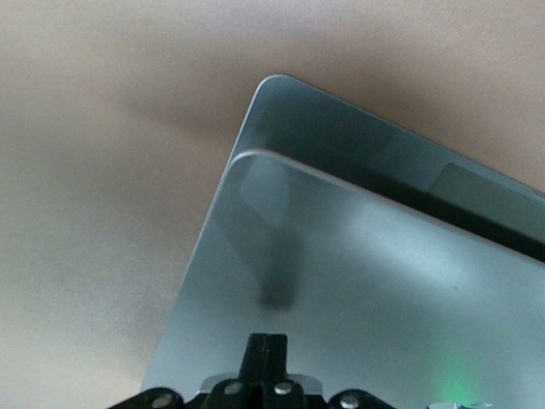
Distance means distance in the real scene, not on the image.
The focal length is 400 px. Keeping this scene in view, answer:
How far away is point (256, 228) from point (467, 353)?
128mm

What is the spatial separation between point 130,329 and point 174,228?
0.076 meters

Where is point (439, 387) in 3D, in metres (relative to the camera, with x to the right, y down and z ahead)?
(0.092, 0.101, 0.214)

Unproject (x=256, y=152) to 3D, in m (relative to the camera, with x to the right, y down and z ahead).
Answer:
(-0.006, -0.021, 0.161)

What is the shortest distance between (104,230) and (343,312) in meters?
0.122

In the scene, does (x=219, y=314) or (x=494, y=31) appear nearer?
(x=494, y=31)

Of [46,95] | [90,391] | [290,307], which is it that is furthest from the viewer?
[90,391]

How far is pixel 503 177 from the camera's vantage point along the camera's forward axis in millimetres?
167

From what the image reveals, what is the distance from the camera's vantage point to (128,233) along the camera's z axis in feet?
0.643

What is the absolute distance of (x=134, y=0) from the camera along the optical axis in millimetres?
147

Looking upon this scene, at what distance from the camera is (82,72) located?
0.160 m

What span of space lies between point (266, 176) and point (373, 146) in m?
0.046

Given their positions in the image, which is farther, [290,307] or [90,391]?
[90,391]

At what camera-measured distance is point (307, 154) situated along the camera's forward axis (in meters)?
0.167

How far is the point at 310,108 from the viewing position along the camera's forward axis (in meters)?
0.157

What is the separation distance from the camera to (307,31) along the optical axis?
148mm

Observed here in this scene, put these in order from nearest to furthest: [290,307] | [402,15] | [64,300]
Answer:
[402,15]
[290,307]
[64,300]

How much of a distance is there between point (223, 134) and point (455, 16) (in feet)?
0.325

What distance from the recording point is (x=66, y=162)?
17.9 cm

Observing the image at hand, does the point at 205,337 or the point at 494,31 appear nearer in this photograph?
the point at 494,31

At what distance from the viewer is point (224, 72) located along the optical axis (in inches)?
6.18

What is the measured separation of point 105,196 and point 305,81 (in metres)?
0.104

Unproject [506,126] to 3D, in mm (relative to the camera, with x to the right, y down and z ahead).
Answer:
(97, -32, 161)
